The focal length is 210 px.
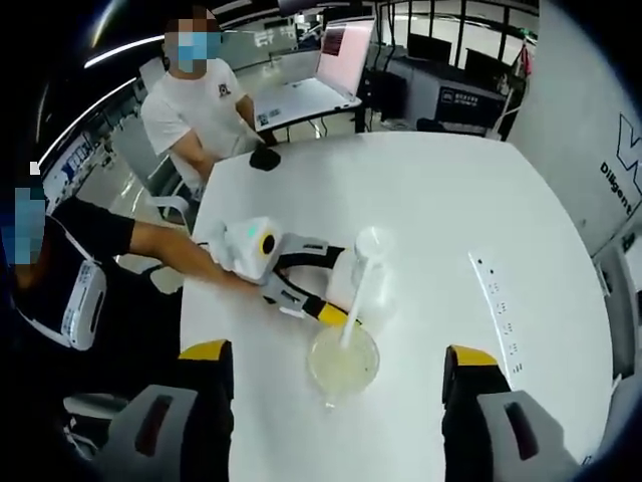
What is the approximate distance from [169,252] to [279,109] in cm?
40.6

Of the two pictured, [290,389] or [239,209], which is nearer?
[290,389]

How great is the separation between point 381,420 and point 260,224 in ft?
0.998

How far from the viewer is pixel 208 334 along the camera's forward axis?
288 millimetres

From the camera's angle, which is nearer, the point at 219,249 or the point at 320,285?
the point at 219,249

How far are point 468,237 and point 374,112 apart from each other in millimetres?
2309

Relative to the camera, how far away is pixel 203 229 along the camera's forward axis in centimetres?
38.7

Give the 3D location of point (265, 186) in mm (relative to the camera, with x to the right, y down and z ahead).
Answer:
(-147, -141, 437)

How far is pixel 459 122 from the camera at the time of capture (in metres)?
1.567

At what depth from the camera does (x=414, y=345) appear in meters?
0.270

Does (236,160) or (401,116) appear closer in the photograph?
(236,160)

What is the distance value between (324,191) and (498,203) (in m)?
0.436

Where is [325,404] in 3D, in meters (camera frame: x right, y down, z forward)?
(-0.009, 0.213, 0.236)

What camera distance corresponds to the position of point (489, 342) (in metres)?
0.254

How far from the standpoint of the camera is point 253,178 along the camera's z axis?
457 millimetres

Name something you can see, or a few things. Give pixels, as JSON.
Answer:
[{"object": "cup", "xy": [343, 359]}]

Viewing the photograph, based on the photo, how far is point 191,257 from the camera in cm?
31.4

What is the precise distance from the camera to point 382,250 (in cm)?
14.3
